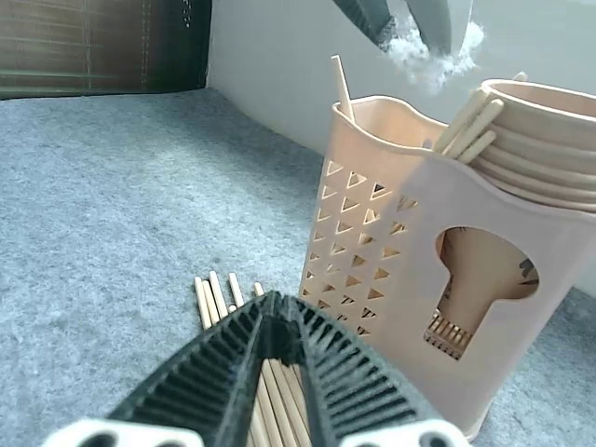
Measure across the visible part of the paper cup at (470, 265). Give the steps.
Actual size ~ 4.1 cm
Edges: (447, 230), (494, 300)
Apparent size = sqrt((494 - 447)**2 + (300 - 230)**2) = 84 px
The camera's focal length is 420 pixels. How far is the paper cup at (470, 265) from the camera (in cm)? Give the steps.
Distance = focal length * actual size / apparent size = 420 * 4.1 / 84 = 20.5 cm
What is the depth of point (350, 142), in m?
0.23
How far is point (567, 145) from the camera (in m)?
0.17
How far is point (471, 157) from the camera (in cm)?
18.9
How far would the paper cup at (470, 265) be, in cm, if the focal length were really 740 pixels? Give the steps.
Distance = focal length * actual size / apparent size = 740 * 4.1 / 84 = 36.1 cm
